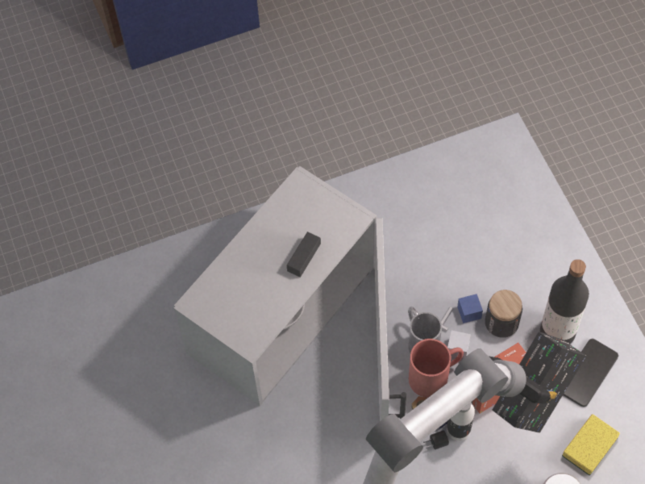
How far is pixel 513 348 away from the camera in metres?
2.750

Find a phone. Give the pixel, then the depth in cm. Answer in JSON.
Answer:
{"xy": [591, 372], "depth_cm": 279.9}

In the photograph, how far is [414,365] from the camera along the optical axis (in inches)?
110.34

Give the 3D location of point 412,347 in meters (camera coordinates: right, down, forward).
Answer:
(0.186, 0.218, 2.798)

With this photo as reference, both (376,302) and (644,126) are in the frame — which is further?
(644,126)

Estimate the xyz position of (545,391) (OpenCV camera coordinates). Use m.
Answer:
(0.384, 0.258, 2.330)

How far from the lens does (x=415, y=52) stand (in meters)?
3.974

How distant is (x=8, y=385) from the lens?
9.272 ft

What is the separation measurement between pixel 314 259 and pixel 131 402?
0.494 m

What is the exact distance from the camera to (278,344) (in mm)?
2844

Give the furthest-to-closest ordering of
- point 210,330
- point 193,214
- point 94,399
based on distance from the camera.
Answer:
point 193,214 > point 94,399 > point 210,330

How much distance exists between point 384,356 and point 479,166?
25.40 inches

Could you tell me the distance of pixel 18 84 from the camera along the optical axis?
3955mm

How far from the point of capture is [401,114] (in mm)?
3873

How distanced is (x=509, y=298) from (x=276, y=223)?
19.88 inches

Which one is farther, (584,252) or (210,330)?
(584,252)

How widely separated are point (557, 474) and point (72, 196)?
1.704 metres

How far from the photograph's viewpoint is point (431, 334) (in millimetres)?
2847
